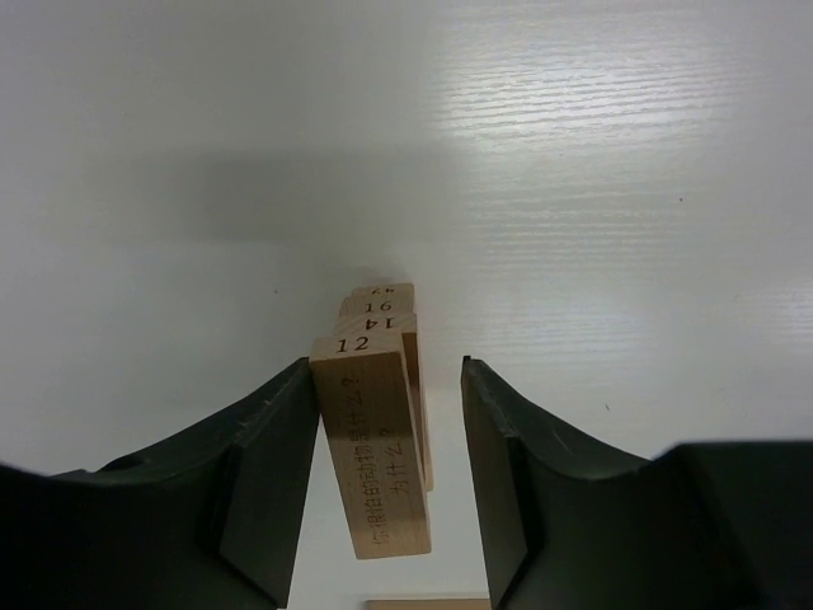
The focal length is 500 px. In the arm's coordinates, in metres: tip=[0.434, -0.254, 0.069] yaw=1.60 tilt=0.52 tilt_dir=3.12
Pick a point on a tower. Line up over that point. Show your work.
Tower: at (375, 444)
Spot straight below the gripper: (388, 367)
Gap right in the image: about -0.004 m
Gap up in the image: about -0.016 m
Image right, in the arm's axes = (cos(yaw), sin(yaw)) = (cos(1.60), sin(1.60)) = (-0.029, 1.000)
Image up, in the arm's axes = (-sin(yaw), cos(yaw)) = (-1.000, -0.029)
Move = gap right * image right + gap up * image up = -0.004 * (-0.029, 1.000) + (-0.016) * (-1.000, -0.029) = (0.016, -0.004) m
Target = tip + move = (0.434, -0.254) + (0.016, -0.004) = (0.450, -0.258) m
Length of the move = sqrt(0.016^2 + (-0.004)^2) = 0.016 m
Already lined up (within 0.02 m)? 0.016 < 0.02, so yes
